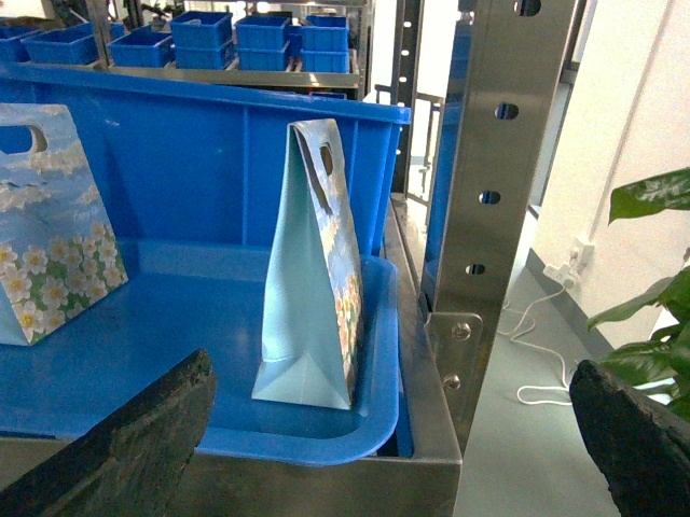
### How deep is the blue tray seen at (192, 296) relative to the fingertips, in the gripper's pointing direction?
To be level with the blue tray seen at (192, 296), the gripper must still advance 23.7 centimeters.

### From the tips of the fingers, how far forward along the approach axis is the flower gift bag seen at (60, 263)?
The axial distance from the jaws to the flower gift bag seen at (60, 263) is 19.6 centimeters.

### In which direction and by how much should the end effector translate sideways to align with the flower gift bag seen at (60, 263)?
The off-center distance of the flower gift bag seen at (60, 263) from the gripper centerline is 23.0 centimeters left.

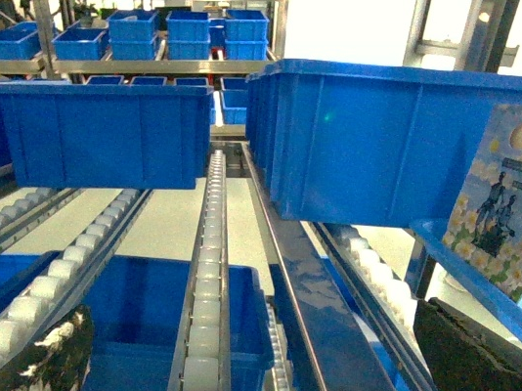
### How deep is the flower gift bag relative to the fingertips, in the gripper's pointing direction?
To be level with the flower gift bag, the gripper must still advance 21.3 centimeters.

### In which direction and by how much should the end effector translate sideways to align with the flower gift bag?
The off-center distance of the flower gift bag from the gripper centerline is 21.8 centimeters right.

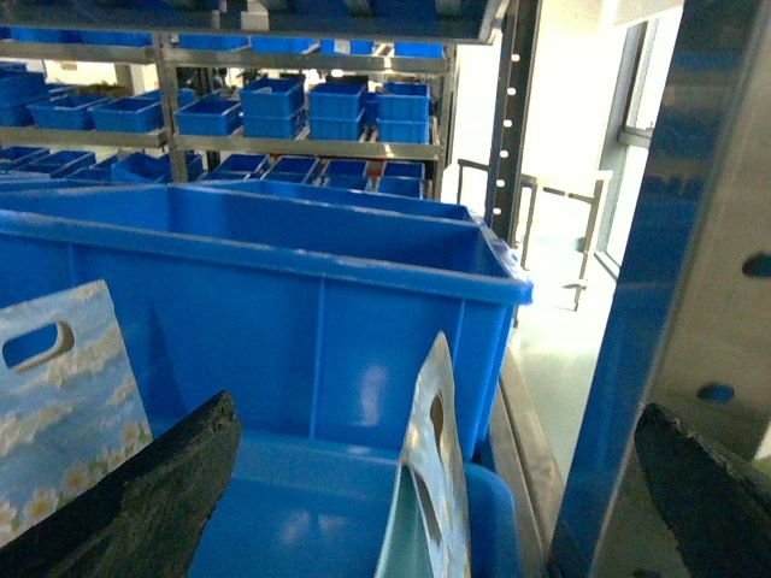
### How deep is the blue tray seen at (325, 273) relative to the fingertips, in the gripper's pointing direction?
To be level with the blue tray seen at (325, 273), the gripper must still advance 21.4 centimeters.

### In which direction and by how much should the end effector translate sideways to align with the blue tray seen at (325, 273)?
The off-center distance of the blue tray seen at (325, 273) from the gripper centerline is 6.0 centimeters left.

